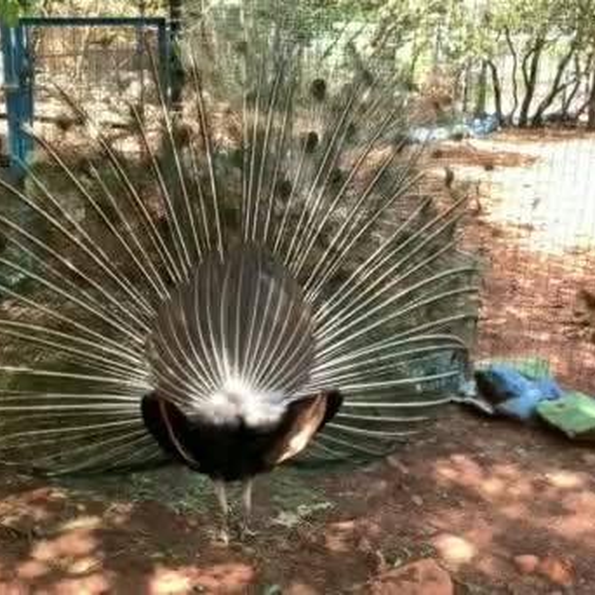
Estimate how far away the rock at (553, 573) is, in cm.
358.4
